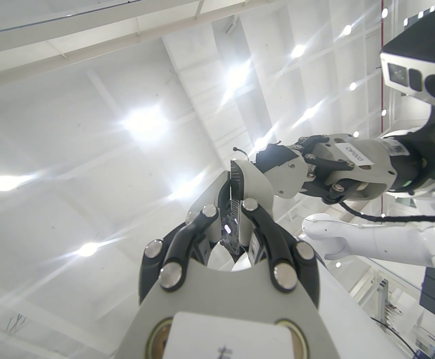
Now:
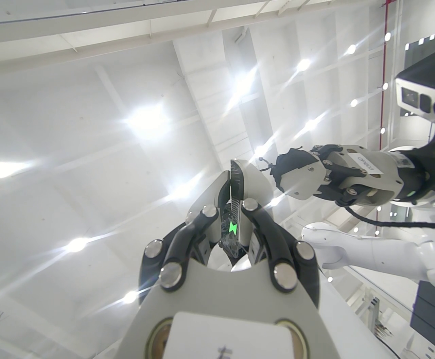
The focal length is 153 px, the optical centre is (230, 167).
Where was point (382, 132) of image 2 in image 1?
[383, 114]
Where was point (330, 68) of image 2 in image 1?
[327, 51]
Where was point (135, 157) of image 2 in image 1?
[135, 160]
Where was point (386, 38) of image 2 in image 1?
[383, 15]
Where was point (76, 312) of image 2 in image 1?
[94, 313]
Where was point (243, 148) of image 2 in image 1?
[243, 142]
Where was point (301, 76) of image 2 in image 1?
[296, 63]
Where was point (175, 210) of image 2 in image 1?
[180, 209]
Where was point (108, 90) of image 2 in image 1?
[101, 94]
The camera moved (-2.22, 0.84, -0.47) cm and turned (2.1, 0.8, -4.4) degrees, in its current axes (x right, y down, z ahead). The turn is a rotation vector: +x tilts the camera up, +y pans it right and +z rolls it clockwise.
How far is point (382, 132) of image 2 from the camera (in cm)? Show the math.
Match in image 1: (383, 114)
Lens distortion: small
Corrected for the turn = (383, 114) rotated by (-2.1, -0.8, 4.4) degrees = (381, 132)
Disparity in x = 381 - 382 = -1 px, too small to triangulate
Depth ≈ 451.7 cm
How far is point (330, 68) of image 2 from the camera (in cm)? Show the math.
Match in image 1: (327, 51)
Lens distortion: small
Corrected for the turn = (327, 51) rotated by (-2.1, -0.8, 4.4) degrees = (330, 68)
Disparity in x = 330 - 330 = 0 px, too small to triangulate
Depth ≈ 310.8 cm
